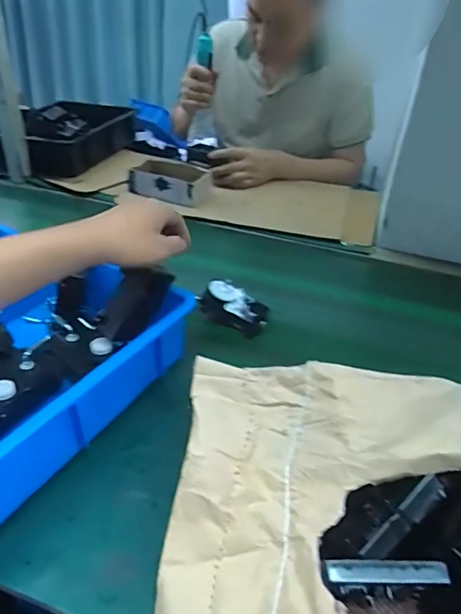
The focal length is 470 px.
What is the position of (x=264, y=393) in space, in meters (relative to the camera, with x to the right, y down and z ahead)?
(0.036, 0.092, 0.500)

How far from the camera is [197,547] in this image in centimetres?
39.6

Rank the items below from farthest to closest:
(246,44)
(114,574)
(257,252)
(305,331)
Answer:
(246,44) > (257,252) > (305,331) > (114,574)

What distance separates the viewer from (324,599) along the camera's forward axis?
1.150 ft

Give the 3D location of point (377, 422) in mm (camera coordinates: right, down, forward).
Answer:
(144, 113, 457)

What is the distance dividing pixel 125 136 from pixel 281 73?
479 mm

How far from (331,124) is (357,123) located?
0.234 feet

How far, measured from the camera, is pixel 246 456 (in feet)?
1.456

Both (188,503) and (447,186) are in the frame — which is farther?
(447,186)

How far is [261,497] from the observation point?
426mm

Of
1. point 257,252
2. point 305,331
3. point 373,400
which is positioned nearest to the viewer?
point 373,400

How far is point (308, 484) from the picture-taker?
0.419m

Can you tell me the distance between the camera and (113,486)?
0.479m

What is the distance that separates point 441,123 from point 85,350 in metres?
1.030

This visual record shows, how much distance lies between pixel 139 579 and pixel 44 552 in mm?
92

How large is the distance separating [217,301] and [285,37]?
2.854 feet

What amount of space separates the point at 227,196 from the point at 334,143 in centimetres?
39.4

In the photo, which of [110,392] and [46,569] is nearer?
[46,569]

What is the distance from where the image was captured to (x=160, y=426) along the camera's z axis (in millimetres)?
543

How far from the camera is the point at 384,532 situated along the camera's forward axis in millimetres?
381

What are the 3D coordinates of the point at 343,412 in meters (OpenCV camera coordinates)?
(0.111, 0.104, 0.462)

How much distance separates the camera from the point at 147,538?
0.434 metres

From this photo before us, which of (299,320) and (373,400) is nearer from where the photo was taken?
(373,400)
